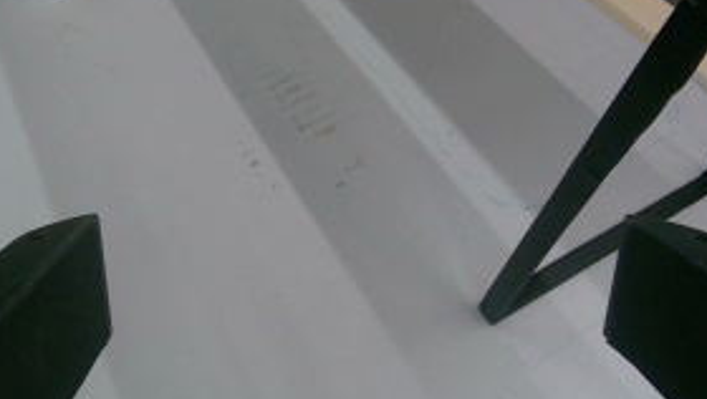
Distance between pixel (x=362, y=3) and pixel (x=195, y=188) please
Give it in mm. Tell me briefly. They're about 206 millimeters apart.
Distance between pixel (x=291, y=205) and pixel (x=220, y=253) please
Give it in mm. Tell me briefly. They're about 49 millimeters apart.
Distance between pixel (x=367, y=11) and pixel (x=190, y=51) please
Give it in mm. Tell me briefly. They're about 136 millimeters apart.
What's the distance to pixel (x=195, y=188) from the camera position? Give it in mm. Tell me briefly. Its depth is about 308 millimeters.
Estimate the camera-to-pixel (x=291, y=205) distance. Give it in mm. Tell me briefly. The camera is 308 millimeters from pixel (x=291, y=205).
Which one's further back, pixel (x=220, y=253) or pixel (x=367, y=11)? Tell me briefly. Pixel (x=367, y=11) is the more distant one.
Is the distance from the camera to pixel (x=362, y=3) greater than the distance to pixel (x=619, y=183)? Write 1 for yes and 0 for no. 1
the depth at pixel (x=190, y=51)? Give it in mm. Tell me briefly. Maybe 371 millimeters.
